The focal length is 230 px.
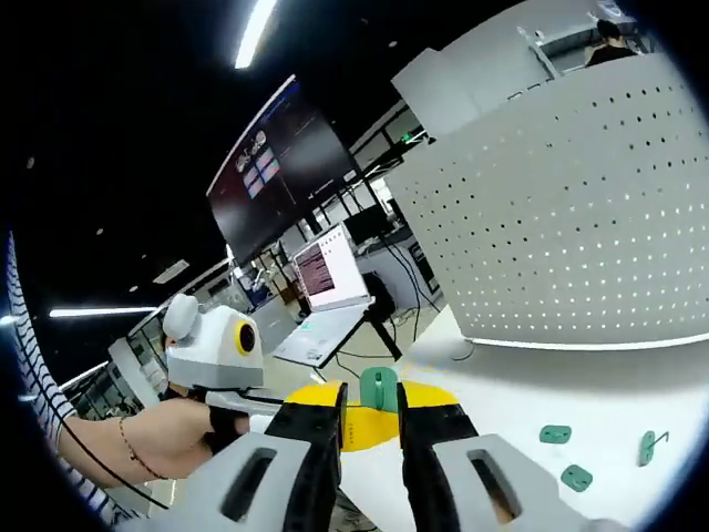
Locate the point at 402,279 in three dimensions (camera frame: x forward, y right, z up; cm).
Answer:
(255.7, 37.3, -8.3)

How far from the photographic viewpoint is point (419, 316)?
2419mm

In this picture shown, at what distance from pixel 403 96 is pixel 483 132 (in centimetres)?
296.4

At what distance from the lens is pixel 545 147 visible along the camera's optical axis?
17.4 cm

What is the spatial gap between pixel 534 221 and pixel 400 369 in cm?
41.1

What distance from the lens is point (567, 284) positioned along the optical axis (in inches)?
9.09

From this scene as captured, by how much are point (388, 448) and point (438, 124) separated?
115.53 inches

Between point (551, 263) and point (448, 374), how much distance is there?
0.280 meters

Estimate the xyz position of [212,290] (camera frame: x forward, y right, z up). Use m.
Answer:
(4.859, -3.871, -0.461)

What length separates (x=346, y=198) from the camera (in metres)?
5.335

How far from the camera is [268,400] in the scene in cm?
15.3

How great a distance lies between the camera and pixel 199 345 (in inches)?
4.93

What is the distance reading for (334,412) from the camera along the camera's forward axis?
0.240 feet

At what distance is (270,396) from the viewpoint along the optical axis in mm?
161

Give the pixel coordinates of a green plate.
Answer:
(379,388)

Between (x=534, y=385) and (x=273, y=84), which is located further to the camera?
(x=273, y=84)

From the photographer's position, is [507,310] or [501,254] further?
[507,310]
